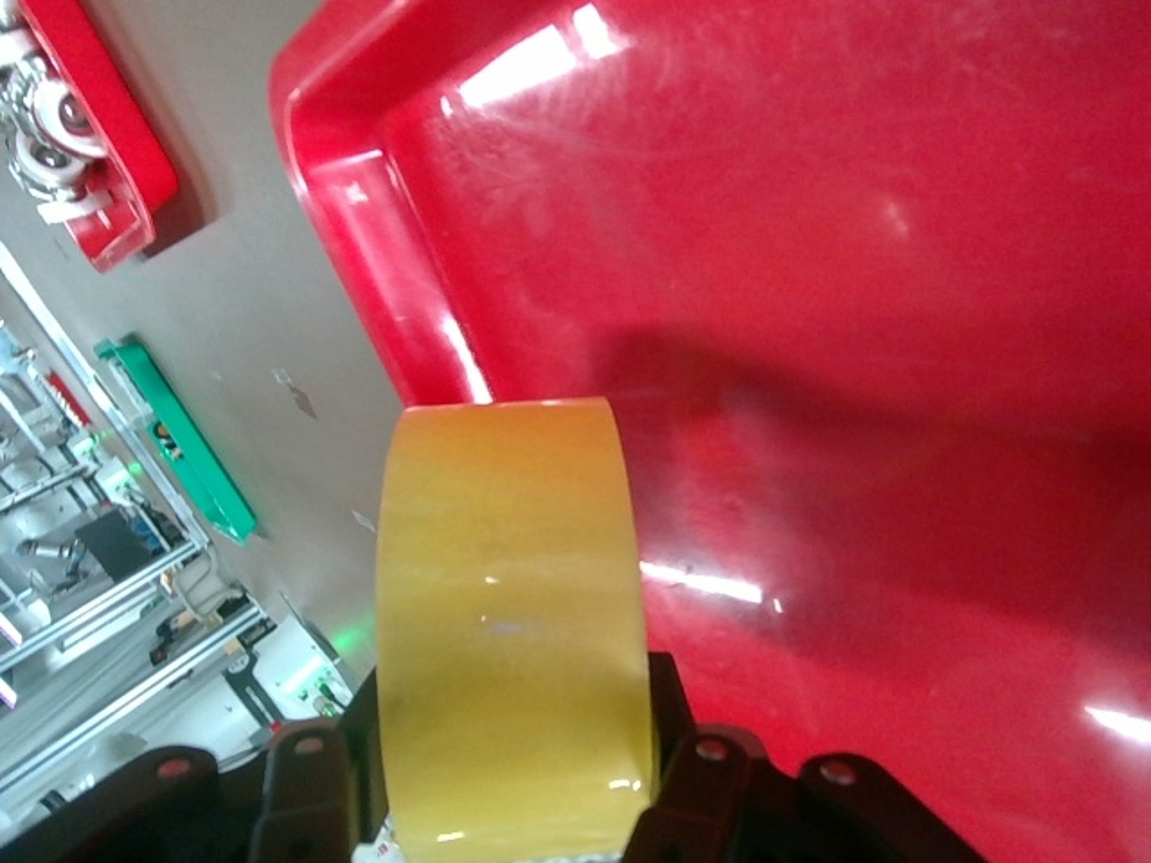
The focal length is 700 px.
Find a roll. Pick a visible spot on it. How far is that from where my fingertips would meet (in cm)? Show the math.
Where the fingertips would meet: pixel (534, 687), depth ≈ 16.4 cm
Roll: pixel (515, 619), depth ≈ 12.5 cm
Ahead = object depth - fingertip depth = 12.5 - 16.4 = -3.9 cm
Right of the fingertips ≈ -0.1 cm
Down from the fingertips ≈ -2.6 cm
Straight-line distance = √(ahead² + right² + down²) = √((-3.9)² + (-0.1)² + (-2.6)²) = 4.7 cm
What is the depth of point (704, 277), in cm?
17.6
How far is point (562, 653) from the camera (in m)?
0.124
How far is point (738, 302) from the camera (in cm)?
17.3
